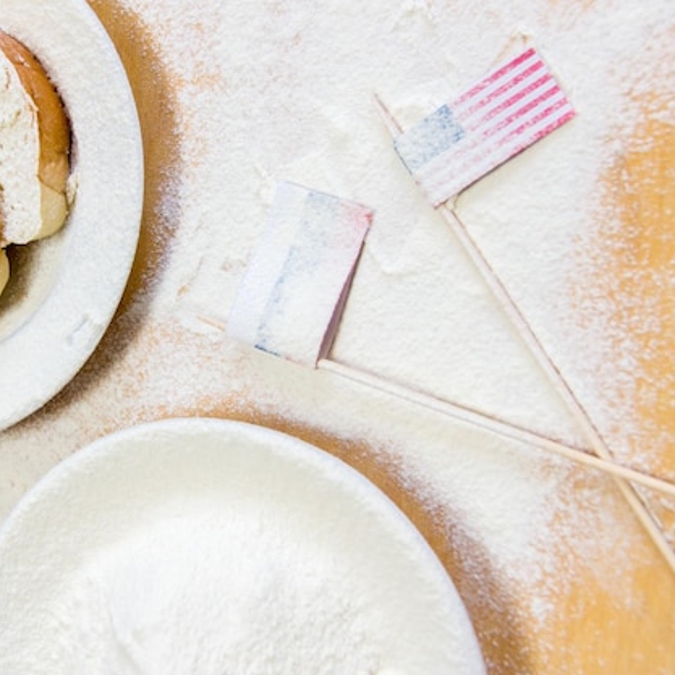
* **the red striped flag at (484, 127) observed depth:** 44 cm
